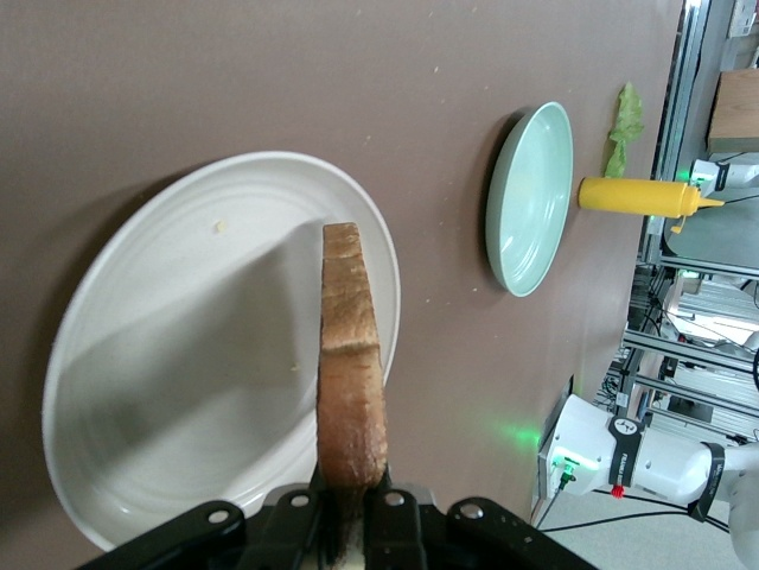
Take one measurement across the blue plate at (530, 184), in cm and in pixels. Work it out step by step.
Physical size: about 19.7 cm
Edges: (511, 292), (546, 103)
Size in pixels = sqrt((546 - 511)^2 + (292 - 103)^2) = 192 px
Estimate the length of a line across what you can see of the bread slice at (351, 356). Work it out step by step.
Physical size: about 1.6 cm
Edges: (320, 356), (380, 356)
Size in pixels = 380 - 320 = 60 px
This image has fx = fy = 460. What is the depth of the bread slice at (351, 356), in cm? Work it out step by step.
Distance from the camera = focal length * physical size / size in pixels = 460 * 1.6 / 60 = 12.3 cm
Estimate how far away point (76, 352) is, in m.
0.17
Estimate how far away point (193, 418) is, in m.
0.22
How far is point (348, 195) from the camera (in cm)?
26.3
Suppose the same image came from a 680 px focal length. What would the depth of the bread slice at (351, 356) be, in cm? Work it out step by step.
Distance from the camera = focal length * physical size / size in pixels = 680 * 1.6 / 60 = 18.1 cm
